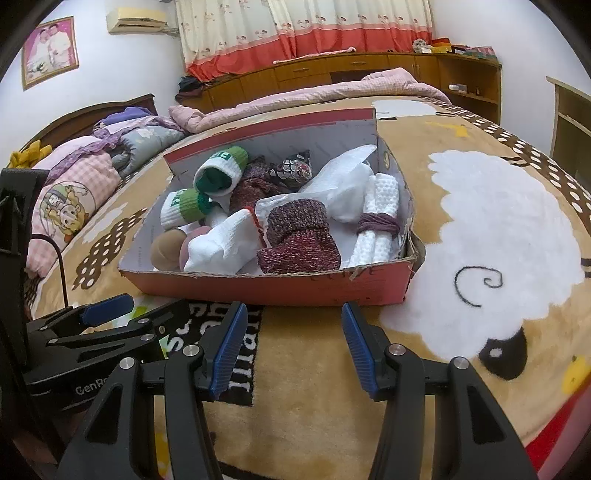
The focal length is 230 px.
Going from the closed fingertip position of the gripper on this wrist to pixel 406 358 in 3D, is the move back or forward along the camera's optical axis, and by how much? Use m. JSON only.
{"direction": "back", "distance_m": 0.059}

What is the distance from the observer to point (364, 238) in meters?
0.163

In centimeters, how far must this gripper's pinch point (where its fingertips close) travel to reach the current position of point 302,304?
3.5

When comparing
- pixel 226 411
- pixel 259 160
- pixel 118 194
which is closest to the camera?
pixel 226 411

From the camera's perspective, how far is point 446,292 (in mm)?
142

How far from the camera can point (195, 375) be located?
66 millimetres

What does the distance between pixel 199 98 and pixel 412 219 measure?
2.724 metres

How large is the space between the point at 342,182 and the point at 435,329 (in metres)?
0.133

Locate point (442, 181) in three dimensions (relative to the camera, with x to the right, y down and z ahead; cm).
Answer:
(18.4, -8.4, 23.4)

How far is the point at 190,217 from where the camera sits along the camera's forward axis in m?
0.214

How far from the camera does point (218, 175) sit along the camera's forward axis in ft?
0.696

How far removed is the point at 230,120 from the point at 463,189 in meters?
1.137

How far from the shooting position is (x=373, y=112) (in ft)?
0.604

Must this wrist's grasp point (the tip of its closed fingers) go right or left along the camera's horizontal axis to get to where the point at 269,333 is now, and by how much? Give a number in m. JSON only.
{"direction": "left", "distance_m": 0.021}

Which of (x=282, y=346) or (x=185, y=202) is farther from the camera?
(x=185, y=202)

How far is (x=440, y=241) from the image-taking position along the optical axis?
0.173 m

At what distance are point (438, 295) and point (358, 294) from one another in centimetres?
6.5

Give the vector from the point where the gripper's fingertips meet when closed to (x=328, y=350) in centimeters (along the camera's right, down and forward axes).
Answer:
(2.0, 3.2, 1.2)

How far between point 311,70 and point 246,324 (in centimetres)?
239.2

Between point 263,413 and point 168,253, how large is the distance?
175mm

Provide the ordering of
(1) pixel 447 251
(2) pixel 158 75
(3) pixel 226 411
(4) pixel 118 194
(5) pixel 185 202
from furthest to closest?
(2) pixel 158 75, (4) pixel 118 194, (5) pixel 185 202, (1) pixel 447 251, (3) pixel 226 411

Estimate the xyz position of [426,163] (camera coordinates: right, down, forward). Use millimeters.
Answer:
(189, -123, 275)

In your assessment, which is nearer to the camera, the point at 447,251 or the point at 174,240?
the point at 447,251

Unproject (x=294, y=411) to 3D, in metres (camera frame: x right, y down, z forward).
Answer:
(-0.001, 0.105, 0.119)

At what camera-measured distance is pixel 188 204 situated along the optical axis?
0.686 feet

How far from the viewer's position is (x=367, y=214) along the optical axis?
16.7 centimetres

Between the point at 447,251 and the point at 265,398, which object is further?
the point at 447,251
